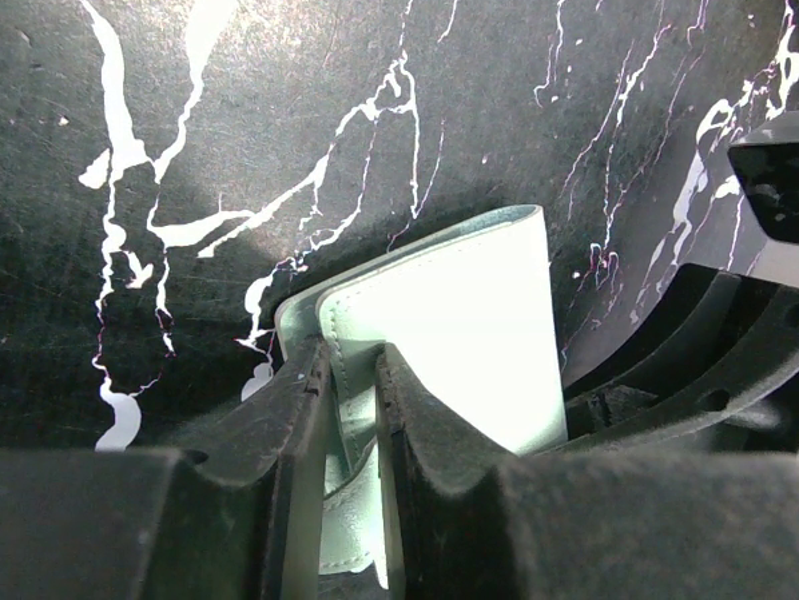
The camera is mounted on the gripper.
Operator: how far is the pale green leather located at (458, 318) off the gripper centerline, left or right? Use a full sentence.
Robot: For the fingers to line up with the pale green leather located at (458, 318), the hand should shift 0.029 m to the right.
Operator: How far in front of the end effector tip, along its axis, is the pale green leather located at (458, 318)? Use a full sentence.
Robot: The along-axis distance from the fingertips to the pale green leather located at (458, 318) works out to 0.010 m.
